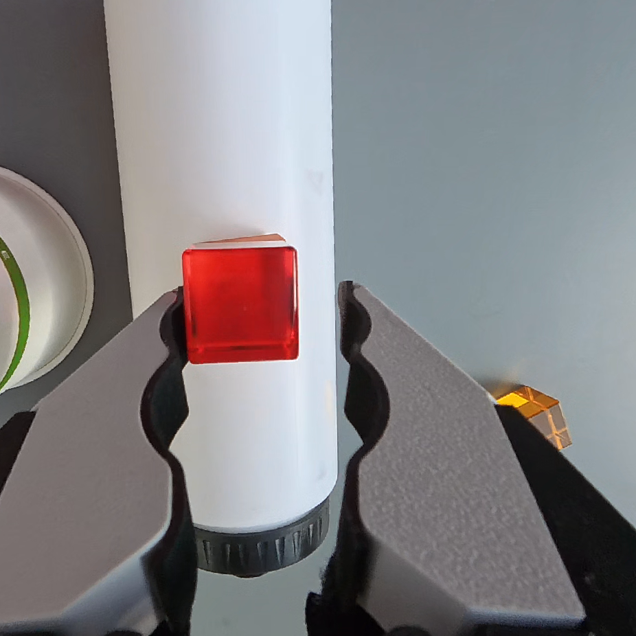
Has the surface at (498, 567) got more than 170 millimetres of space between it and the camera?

No.

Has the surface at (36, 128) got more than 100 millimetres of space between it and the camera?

Yes.

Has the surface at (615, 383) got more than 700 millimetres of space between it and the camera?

No.

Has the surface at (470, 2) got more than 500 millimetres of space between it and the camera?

No.

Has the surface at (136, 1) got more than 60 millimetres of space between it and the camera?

Yes.

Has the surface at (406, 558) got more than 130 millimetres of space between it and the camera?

No.

